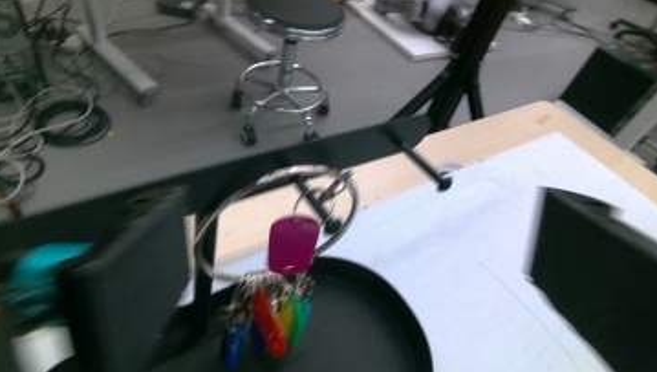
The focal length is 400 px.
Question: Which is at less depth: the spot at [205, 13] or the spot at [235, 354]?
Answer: spot at [235, 354]

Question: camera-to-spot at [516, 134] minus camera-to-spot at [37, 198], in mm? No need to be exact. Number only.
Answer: -474

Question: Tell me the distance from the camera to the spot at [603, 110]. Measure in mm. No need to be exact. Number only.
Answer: 1908

